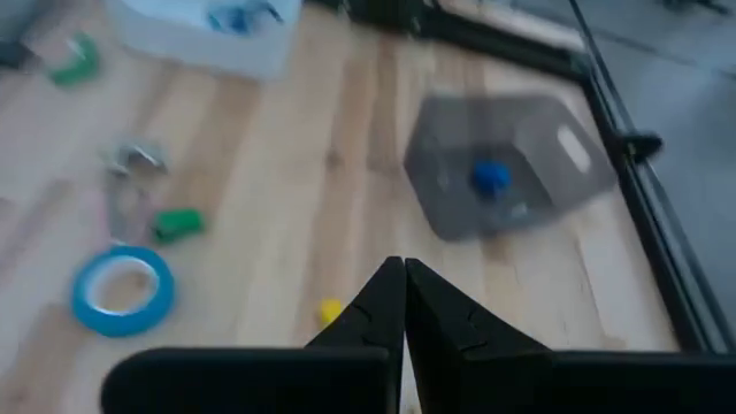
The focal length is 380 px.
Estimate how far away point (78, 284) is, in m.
0.255
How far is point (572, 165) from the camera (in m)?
0.430
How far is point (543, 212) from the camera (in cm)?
38.1
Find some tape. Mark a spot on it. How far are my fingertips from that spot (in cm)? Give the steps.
Where the fingertips would meet: at (403, 272), depth ≈ 10.9 cm
Tape: at (123, 259), depth ≈ 27.1 cm
Forward = object depth − fingertip depth = 27.1 − 10.9 = 16.2 cm
Right of the fingertips ≈ -18.9 cm
Down from the fingertips ≈ 1.8 cm
Straight-line distance = √(forward² + right² + down²) = √(16.2² + (-18.9)² + 1.8²) = 25.0 cm
